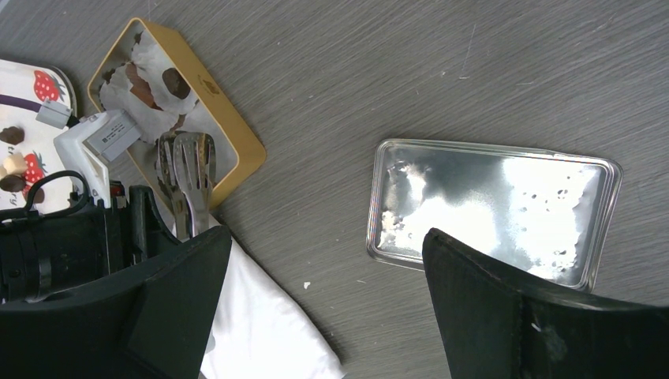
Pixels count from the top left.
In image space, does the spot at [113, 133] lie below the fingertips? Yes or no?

No.

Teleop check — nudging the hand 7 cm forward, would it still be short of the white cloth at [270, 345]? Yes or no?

No.

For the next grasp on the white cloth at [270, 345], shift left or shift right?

Left.

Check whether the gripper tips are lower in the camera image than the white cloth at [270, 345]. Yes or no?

No.

